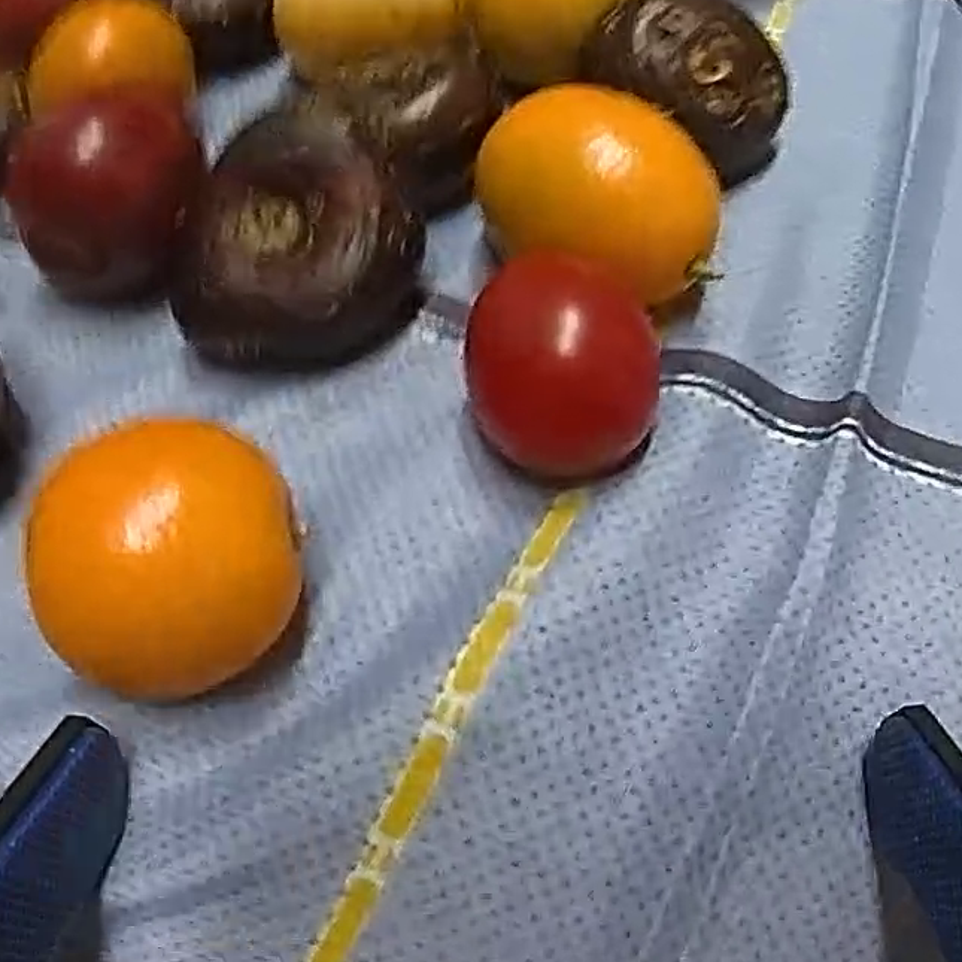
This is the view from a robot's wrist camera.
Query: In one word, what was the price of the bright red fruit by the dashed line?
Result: Unknown
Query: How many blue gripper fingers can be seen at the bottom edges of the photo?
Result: Two gripper fingers
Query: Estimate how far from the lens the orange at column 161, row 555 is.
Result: Its depth is about 100 mm.
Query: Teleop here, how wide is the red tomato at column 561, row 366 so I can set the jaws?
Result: 27 mm, roughly.
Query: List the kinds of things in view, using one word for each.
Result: Fruits, cloth, gripper
